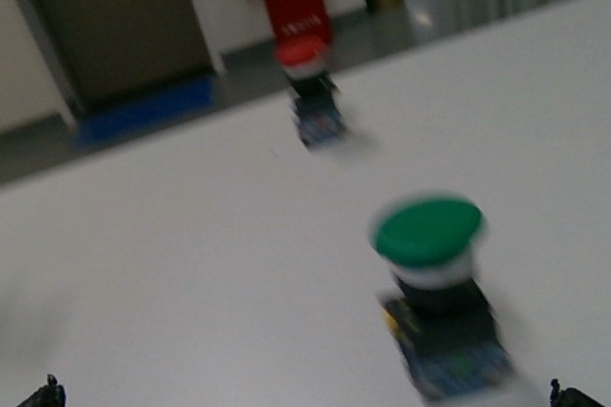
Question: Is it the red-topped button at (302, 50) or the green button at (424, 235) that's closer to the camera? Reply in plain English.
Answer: The green button is nearer the lens.

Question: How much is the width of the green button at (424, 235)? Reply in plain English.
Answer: I'd say 36 mm.

